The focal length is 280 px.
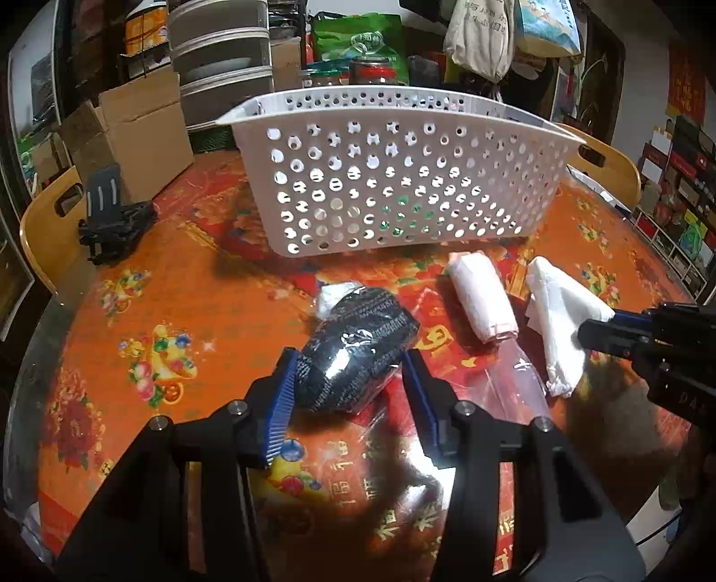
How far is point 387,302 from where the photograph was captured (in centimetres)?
13.4

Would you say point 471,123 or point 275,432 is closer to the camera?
point 275,432

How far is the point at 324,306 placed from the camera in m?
0.162

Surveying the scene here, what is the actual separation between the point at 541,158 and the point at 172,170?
20.85 inches

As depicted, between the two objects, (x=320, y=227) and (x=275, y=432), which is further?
(x=320, y=227)

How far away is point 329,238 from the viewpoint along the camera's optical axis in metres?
0.204

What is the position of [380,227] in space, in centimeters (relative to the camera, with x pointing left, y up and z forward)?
(-2.2, 4.3, 20.3)

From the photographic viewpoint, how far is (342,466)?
119 mm

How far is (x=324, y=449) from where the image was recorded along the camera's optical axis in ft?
0.412

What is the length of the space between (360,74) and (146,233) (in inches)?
22.33

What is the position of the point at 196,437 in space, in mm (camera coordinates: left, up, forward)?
(47, -46, 64)

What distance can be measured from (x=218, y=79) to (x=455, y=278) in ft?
1.875

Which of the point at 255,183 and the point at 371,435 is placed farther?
the point at 255,183

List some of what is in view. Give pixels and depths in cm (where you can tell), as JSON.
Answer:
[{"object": "black folded stand", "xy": [112, 219]}, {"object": "orange flowered tablecloth", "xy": [134, 313], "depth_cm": 18.7}, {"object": "white perforated basket", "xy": [402, 179], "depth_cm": 17.0}, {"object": "black roll", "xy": [358, 353], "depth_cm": 11.2}]

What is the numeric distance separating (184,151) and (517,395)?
58.3cm

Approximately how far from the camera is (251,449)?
6.3 centimetres

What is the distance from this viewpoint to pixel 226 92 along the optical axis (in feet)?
1.394

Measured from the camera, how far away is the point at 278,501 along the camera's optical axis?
0.340 ft
